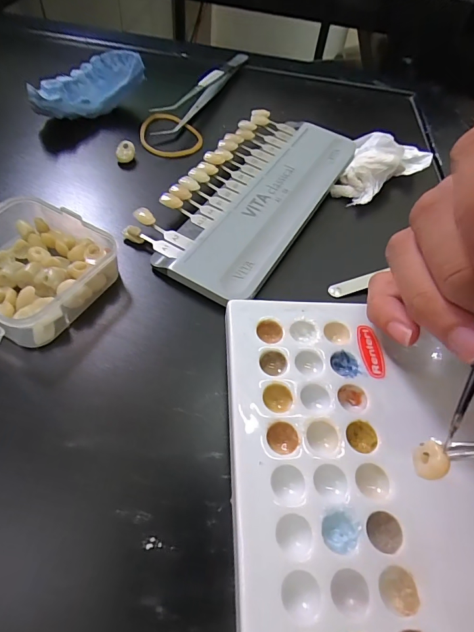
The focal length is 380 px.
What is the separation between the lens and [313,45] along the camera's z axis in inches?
15.58

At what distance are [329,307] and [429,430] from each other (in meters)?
0.057

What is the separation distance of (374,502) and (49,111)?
25.1cm

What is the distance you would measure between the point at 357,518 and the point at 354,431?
0.028m

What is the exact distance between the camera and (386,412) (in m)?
0.132

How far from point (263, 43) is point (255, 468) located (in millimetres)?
427

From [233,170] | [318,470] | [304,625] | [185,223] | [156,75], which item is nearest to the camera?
[304,625]

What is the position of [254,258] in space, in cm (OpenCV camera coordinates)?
(0.8, -2.7, 17.6)

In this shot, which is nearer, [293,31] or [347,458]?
[347,458]

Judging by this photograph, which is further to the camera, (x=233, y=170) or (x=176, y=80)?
(x=176, y=80)

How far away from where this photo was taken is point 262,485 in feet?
0.375

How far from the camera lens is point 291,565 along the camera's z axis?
0.339 ft

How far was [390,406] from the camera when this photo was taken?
134mm

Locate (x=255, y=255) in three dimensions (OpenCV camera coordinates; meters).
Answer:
(0.008, -0.028, 0.177)

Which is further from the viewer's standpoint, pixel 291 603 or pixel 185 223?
pixel 185 223

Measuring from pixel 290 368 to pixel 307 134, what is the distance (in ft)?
0.549

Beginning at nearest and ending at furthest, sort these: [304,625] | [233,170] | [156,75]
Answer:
[304,625] < [233,170] < [156,75]

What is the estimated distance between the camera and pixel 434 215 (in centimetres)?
11.5

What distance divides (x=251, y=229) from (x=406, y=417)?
0.108 metres

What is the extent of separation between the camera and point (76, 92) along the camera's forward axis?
0.228 metres

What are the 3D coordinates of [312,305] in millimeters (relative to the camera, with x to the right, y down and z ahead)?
(31, -4, 156)

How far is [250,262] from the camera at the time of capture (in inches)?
6.88

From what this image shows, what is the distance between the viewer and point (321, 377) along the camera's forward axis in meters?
0.138
